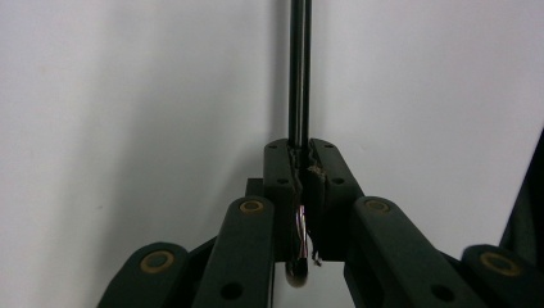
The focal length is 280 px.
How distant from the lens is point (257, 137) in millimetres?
115

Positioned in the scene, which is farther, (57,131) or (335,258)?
(57,131)

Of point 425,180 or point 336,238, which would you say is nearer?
point 336,238

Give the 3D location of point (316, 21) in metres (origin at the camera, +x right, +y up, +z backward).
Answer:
(0.018, 0.053, -0.111)

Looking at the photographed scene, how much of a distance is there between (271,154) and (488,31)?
0.104m

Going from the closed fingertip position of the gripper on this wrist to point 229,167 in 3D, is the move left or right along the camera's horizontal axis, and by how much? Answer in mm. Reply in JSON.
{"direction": "left", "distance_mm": 28}

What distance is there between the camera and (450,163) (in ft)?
0.387

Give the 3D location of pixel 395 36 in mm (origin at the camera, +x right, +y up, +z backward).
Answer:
(51, 48, -112)

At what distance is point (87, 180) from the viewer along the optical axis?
0.116 m

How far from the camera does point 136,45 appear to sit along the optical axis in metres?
0.111

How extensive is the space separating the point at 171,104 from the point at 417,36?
104mm

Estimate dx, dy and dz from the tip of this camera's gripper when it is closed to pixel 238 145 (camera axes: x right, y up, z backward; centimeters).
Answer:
(-2.4, 1.0, -0.3)

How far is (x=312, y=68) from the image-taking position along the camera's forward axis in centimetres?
11.3

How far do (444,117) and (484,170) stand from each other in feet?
0.096

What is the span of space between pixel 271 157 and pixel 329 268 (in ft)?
0.205

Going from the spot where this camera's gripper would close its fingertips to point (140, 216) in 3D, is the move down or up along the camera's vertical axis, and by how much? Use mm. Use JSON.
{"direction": "down", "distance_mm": 20}

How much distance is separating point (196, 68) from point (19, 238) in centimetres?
10.4

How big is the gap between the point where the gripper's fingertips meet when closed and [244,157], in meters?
0.023

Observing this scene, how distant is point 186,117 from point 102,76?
3.8 centimetres

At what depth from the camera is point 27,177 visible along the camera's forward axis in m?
0.115

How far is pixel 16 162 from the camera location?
114mm

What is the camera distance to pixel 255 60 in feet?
0.368

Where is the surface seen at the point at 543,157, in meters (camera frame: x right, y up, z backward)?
(0.117, -0.002, -0.119)

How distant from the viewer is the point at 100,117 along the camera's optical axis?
113 mm
